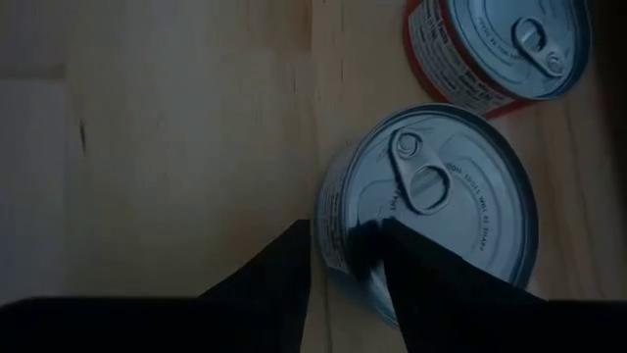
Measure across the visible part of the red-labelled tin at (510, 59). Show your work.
True span ≈ 8.5 cm
Edges: (408, 59), (588, 59)
Span in the image = 588 - 408 = 180 px
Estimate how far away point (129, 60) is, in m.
0.118
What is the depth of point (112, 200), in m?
0.111
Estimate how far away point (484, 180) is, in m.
0.122
